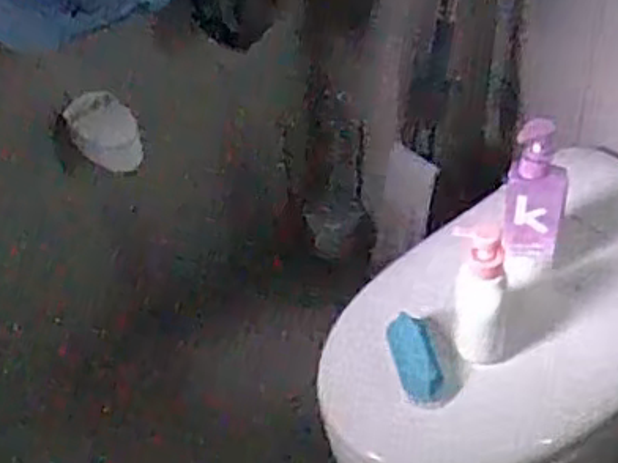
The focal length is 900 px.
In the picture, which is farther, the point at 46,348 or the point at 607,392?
the point at 46,348

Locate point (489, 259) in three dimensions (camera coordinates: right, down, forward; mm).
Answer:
(217, 33, 1099)

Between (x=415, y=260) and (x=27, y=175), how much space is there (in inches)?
23.44

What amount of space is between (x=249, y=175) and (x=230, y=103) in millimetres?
169

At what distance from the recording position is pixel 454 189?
4.855ft

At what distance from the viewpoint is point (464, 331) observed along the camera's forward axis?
112.9 cm

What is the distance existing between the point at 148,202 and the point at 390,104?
1.375 feet

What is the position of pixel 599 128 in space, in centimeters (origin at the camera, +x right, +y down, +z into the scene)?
(43.3, -15.4, 136.9)

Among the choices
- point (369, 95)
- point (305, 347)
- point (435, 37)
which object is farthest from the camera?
point (305, 347)

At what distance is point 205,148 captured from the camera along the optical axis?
1.37 meters

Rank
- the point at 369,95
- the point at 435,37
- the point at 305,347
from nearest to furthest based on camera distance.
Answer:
the point at 435,37 → the point at 369,95 → the point at 305,347

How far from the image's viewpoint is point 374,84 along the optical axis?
1236 mm

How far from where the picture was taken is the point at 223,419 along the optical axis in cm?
146.7

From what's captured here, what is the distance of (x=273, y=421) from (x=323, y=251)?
1.010 feet

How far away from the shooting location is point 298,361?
144.4 centimetres

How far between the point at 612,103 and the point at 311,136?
42.7 centimetres

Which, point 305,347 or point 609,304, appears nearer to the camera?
point 609,304

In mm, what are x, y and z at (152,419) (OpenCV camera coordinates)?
(-258, 309, 1461)

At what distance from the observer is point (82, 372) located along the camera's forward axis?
1.43 m

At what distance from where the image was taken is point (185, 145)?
136.9cm

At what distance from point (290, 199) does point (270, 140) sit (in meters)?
0.15

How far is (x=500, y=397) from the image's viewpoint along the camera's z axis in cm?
120.0

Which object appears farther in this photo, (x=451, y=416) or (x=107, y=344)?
(x=107, y=344)
